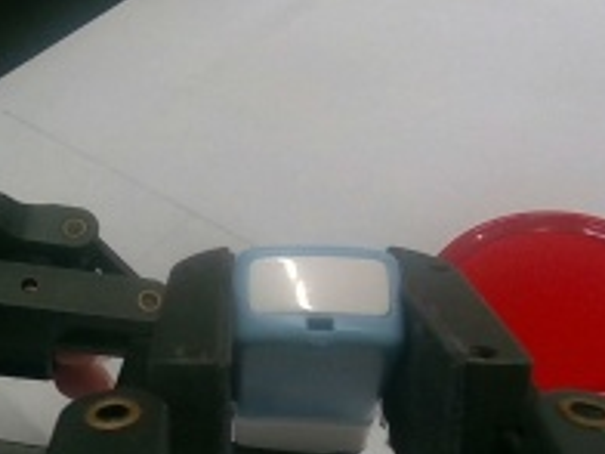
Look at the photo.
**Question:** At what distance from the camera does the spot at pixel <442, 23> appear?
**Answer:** 14.7 inches

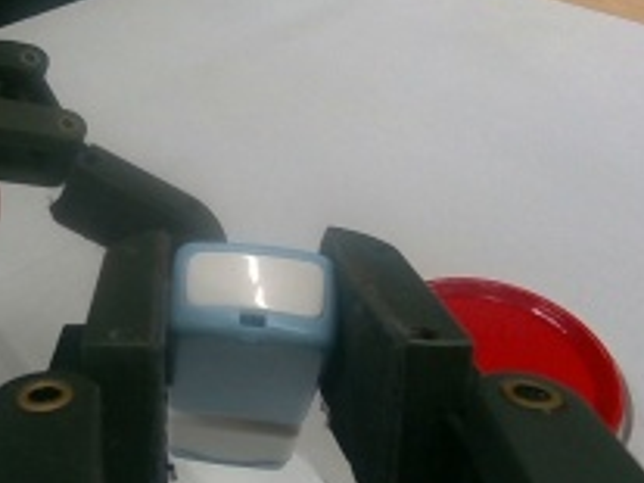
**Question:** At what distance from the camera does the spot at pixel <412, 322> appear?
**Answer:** 3.2 inches

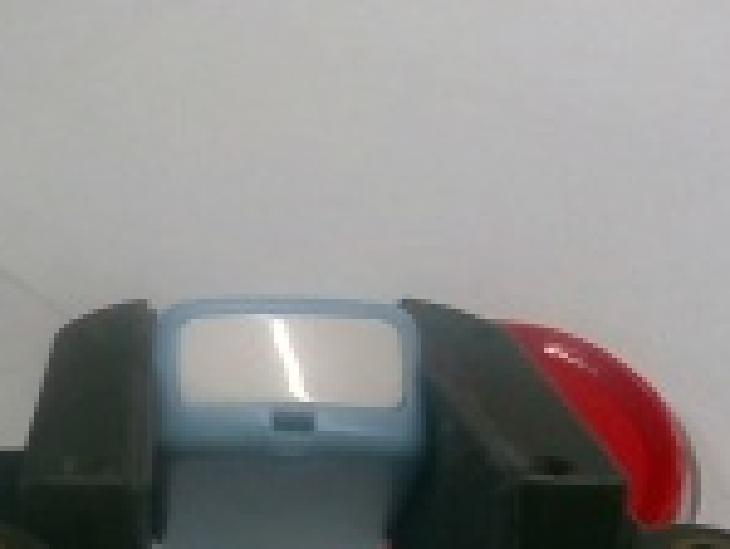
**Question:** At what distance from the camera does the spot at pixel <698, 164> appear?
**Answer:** 12.6 inches

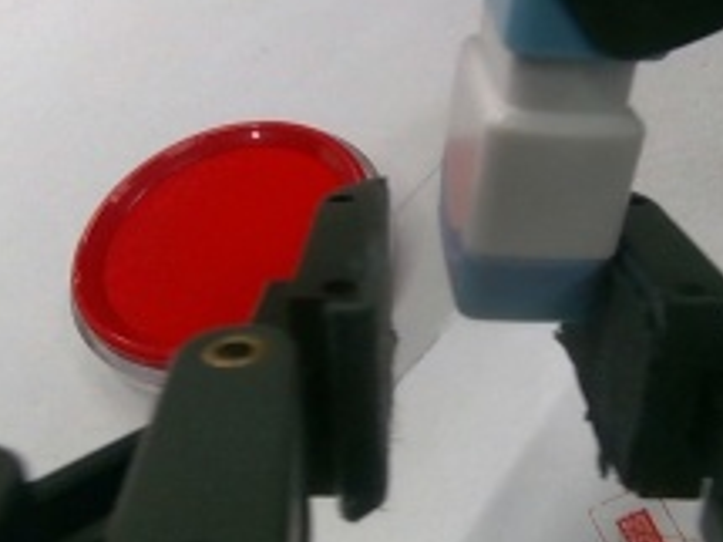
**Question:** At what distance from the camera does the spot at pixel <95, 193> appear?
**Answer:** 9.0 inches

